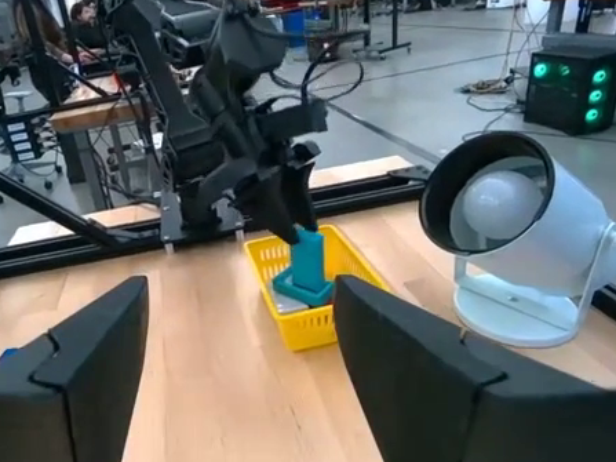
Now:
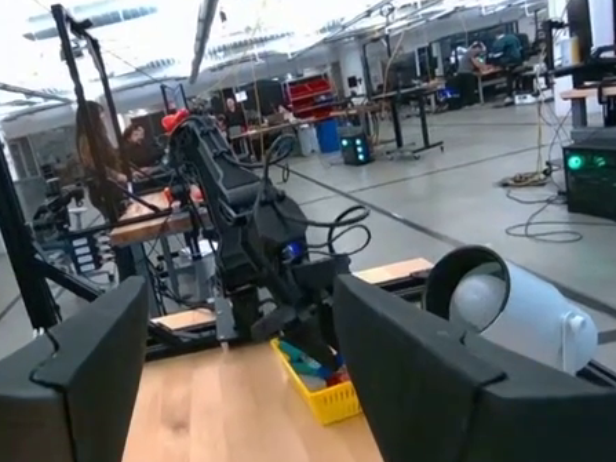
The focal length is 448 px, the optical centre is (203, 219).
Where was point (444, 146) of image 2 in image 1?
[411, 48]
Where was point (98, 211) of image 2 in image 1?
[40, 94]
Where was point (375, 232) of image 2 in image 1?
[335, 132]
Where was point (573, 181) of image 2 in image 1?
[535, 90]
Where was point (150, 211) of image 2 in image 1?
[97, 95]
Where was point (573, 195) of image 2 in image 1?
[532, 104]
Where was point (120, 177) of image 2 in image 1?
[65, 57]
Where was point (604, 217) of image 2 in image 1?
[555, 128]
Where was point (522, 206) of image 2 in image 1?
[481, 113]
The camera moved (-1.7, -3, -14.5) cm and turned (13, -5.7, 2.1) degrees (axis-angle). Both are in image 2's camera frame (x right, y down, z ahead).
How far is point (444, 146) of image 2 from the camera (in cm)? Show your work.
Match in image 1: (411, 48)
Lens distortion: small
Corrected for the turn = (411, 48) rotated by (-13, 5.7, -2.1) degrees = (449, 143)
Shift in x = 449 - 444 = 5 px, too small to triangulate
Estimated depth ≈ 591.3 cm
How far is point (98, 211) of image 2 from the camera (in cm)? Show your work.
Match in image 1: (40, 94)
Lens distortion: small
Corrected for the turn = (40, 94) rotated by (-13, 5.7, -2.1) degrees = (91, 206)
Shift in x = 91 - 98 = -7 px, too small to triangulate
Estimated depth ≈ 244.7 cm
